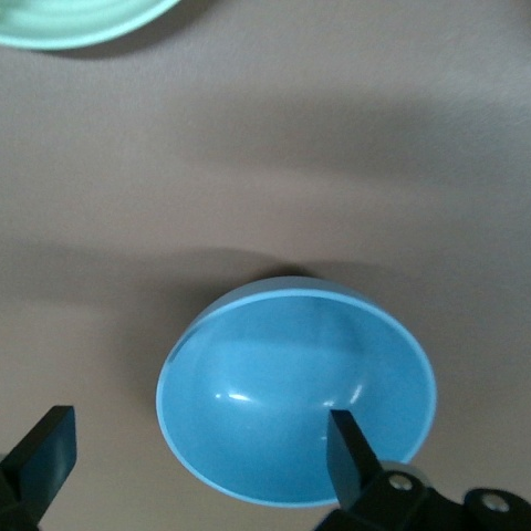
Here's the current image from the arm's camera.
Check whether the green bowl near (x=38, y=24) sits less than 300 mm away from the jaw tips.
Yes
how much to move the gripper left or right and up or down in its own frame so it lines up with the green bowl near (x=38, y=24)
Left by 7.2 cm / up by 16.5 cm
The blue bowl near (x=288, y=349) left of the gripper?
No
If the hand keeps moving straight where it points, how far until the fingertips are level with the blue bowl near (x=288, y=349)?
8.7 cm
